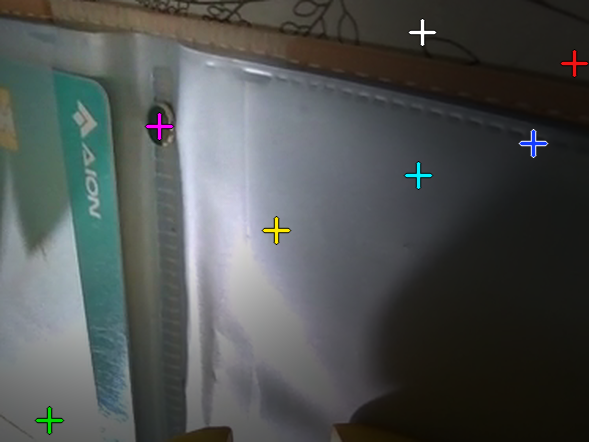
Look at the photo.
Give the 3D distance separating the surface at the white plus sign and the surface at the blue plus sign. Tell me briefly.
About 17mm apart.
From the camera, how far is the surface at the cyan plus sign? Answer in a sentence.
The surface at the cyan plus sign sits about 72mm away.
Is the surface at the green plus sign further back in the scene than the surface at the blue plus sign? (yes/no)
yes
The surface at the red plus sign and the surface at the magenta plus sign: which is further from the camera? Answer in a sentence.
It would be the surface at the magenta plus sign.
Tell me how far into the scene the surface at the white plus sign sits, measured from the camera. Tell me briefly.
Maybe 69mm.
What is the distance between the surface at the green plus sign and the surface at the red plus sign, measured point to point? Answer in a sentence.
I'd say 131mm.
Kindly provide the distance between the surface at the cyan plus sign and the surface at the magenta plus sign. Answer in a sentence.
The distance is about 40mm.
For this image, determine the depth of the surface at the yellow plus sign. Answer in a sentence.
I'd estimate 86mm.
